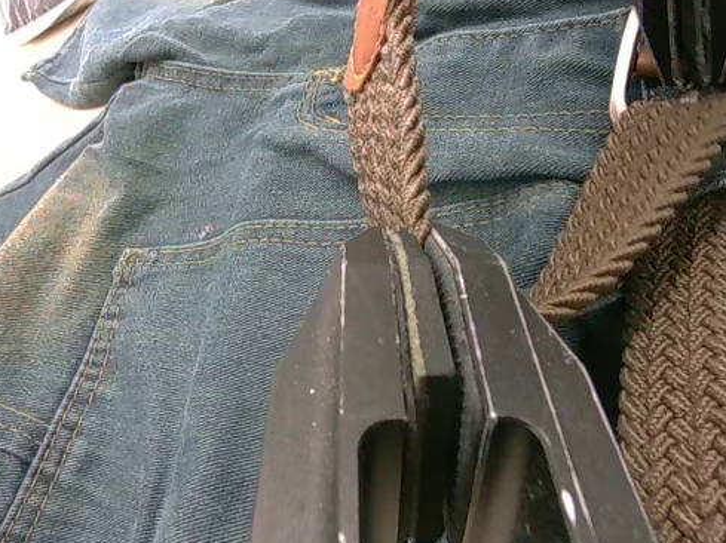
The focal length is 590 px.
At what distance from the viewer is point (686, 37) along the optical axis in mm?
134

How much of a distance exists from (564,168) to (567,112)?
22mm

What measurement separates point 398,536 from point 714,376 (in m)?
0.067

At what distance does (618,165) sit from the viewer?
0.141m

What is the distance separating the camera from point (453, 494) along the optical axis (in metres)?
0.067

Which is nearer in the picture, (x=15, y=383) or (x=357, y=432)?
(x=357, y=432)

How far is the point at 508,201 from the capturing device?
17.7cm

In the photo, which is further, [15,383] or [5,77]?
[5,77]

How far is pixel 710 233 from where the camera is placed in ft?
0.388

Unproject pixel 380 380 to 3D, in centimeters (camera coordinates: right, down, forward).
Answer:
(0.2, 1.1, 6.2)

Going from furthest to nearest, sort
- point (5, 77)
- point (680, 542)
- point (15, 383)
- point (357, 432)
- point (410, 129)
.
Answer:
point (5, 77), point (15, 383), point (410, 129), point (680, 542), point (357, 432)

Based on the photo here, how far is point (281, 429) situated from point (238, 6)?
0.314 metres

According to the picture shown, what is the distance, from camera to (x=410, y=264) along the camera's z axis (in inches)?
3.06

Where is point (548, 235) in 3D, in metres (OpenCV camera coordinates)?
(0.052, -0.010, 0.164)

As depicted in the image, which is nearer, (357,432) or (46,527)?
(357,432)

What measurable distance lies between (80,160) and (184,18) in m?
0.103

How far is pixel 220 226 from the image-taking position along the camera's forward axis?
0.249 metres

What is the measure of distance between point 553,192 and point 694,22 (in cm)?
5.6

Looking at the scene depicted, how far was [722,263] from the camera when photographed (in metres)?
0.113

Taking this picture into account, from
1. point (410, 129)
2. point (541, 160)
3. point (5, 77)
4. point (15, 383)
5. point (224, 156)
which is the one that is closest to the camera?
point (410, 129)

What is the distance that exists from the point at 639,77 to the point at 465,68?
0.068 meters

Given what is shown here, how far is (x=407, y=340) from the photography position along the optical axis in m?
0.068

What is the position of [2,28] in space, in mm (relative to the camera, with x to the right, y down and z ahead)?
(-337, -227, 537)
